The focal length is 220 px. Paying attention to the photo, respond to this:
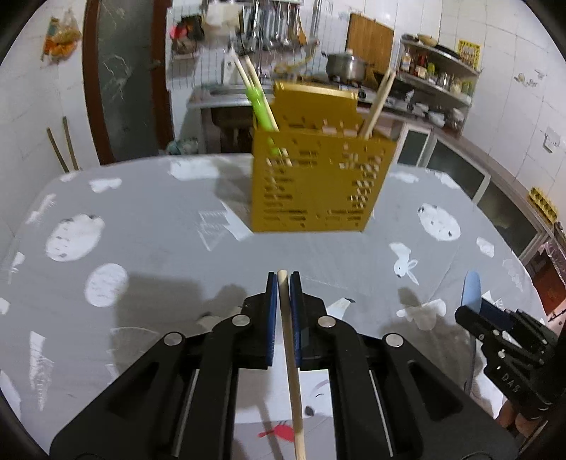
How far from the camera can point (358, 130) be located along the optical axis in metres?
0.257

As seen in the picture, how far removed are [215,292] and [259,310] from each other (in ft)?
0.418

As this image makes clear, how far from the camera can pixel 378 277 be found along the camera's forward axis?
0.228 metres

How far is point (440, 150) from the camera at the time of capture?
1154mm

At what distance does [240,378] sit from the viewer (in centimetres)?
14.1

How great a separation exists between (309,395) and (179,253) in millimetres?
192

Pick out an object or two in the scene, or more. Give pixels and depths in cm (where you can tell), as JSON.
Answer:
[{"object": "green utensil", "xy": [262, 106], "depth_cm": 20.7}, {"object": "pale wooden chopstick", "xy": [288, 340]}, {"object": "yellow perforated utensil holder", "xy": [318, 177], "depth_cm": 21.9}, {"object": "grey tablecloth", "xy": [142, 230], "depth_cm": 23.6}]

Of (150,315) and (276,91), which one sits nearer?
(150,315)

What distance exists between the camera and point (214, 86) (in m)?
1.042

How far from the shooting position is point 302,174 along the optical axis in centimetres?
21.3

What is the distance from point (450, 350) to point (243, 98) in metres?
0.982

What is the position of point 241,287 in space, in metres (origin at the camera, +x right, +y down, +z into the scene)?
(-0.040, 0.060, 0.204)

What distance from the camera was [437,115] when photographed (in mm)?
1307

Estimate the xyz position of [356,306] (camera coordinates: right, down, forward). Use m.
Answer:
(0.073, 0.081, 0.199)

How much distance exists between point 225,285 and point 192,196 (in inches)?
5.95

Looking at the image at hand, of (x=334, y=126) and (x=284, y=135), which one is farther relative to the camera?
(x=334, y=126)

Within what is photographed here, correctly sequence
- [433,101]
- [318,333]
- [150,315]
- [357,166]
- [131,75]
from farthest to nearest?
[433,101] → [131,75] → [357,166] → [150,315] → [318,333]

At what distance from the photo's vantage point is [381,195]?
1.130 ft
